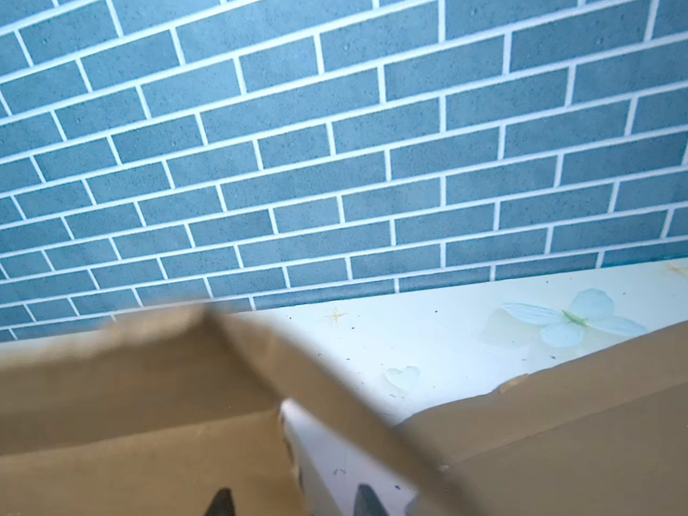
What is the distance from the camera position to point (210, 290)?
21.37 inches

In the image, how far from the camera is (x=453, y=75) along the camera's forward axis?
0.435m

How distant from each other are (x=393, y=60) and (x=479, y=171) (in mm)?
157

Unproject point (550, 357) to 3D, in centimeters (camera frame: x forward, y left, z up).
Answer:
(37.0, -19.0, -9.0)

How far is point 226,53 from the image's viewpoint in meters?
0.417

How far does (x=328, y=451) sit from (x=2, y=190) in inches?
22.55

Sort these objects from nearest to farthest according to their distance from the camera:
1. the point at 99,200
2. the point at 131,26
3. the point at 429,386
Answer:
the point at 429,386, the point at 131,26, the point at 99,200

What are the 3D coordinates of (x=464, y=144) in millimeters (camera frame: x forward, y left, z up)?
(463, -134, 120)

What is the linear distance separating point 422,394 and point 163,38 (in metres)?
0.452

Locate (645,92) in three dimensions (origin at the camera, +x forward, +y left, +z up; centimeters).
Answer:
(44.8, -30.5, 15.7)

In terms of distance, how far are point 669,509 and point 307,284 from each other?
40.4 cm

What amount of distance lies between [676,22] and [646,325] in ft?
0.895

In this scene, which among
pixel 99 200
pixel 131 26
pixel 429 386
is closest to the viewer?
pixel 429 386

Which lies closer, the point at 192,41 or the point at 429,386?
the point at 429,386

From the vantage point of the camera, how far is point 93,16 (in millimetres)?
398

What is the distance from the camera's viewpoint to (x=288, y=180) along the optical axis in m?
0.475

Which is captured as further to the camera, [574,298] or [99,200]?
[99,200]

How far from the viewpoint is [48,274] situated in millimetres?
529

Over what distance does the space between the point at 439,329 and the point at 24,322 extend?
0.696m

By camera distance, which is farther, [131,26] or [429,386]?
[131,26]

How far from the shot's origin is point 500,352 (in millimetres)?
383

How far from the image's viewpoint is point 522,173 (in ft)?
1.571

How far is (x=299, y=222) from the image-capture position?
498mm
